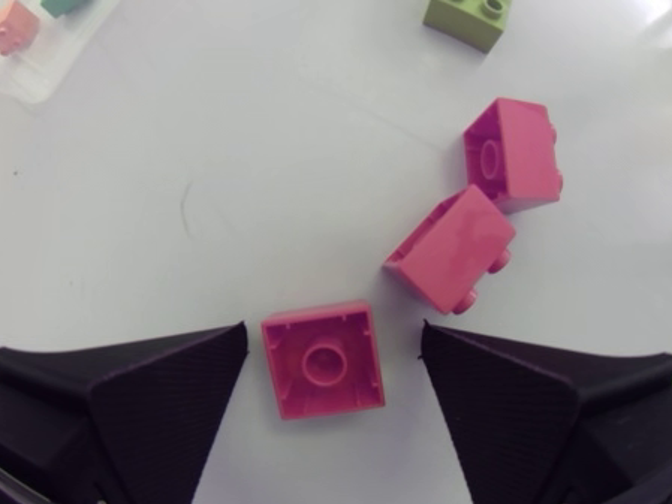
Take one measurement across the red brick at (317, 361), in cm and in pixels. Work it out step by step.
Real size ≈ 3.2 cm
Edge pixels: (270, 369), (377, 352)
Size in pixels = √((377 − 270)² + (369 − 352)²) = 108 px
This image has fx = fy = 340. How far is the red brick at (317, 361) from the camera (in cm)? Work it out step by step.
Distance = focal length × real size / size in pixels = 340 × 3.2 / 108 = 10.1 cm
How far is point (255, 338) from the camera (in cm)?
11.6
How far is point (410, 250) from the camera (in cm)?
8.6
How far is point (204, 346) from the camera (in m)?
0.08
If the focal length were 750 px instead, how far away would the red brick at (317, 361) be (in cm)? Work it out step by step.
Distance = focal length × real size / size in pixels = 750 × 3.2 / 108 = 22.2 cm
